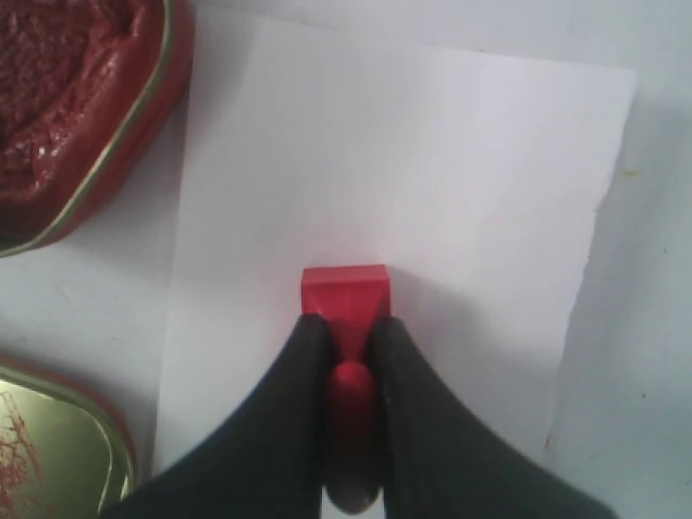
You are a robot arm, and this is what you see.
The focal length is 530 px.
Q1. how far away is the point at x=205, y=63 from the camera in this shot
Give it in centimeters.
A1. 11.9

Q2. What's the distance from my viewpoint to the red stamp at pixel x=344, y=291? Give it in centimeters.
A2. 11.9

Q3. Estimate the distance between the camera and the white paper at pixel x=433, y=174. Give it in centimeters.
A3. 12.5

Q4. Under 20 centimeters from the camera, the point at x=130, y=71?
A4. yes

Q5. What is the distance between the camera and the point at x=28, y=88? Give it in centimeters.
A5. 10.7

Q6. I want to know how far the point at x=683, y=186 is from the camera. Give it in centimeters.
A6. 12.8

Q7. How far would I have to move to get from the white paper at pixel x=433, y=174 to the red stamp at pixel x=344, y=291 in a straight line? Give it in centimeters.
A7. 3.5

